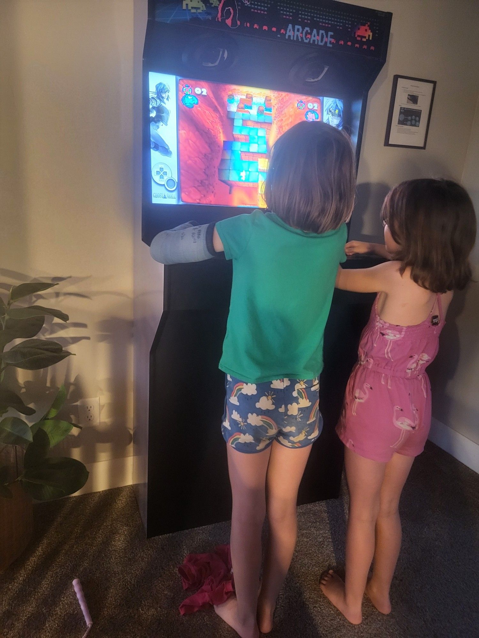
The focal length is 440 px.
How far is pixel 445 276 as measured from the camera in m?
1.12

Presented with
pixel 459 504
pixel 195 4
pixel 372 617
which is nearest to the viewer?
pixel 195 4

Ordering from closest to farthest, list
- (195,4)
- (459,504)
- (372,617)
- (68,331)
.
(195,4)
(372,617)
(68,331)
(459,504)

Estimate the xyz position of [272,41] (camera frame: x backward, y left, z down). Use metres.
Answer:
(-1.33, -0.10, -0.84)

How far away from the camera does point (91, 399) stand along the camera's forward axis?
181 centimetres

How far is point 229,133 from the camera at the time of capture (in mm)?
1427

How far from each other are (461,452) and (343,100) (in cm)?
187

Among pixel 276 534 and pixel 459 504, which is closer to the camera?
pixel 276 534

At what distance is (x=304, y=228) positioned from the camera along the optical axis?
99 centimetres

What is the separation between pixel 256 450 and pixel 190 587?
675 millimetres

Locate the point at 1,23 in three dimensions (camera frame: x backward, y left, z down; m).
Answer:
(-1.36, 0.74, -0.92)

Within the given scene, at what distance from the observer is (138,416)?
1.78 meters

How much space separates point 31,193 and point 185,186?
0.57 metres

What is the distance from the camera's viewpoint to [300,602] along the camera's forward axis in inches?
57.6

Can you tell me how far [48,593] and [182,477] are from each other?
548 mm

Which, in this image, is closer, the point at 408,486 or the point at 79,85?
the point at 79,85

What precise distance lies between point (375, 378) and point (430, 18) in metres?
1.70

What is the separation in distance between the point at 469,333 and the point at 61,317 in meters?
1.99

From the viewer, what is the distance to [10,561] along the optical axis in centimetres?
151

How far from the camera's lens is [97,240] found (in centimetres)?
166

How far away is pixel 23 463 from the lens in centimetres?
139

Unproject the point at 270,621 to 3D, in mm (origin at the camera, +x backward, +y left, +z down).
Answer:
(-1345, -94, 930)

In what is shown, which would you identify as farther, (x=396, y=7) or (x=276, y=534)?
(x=396, y=7)
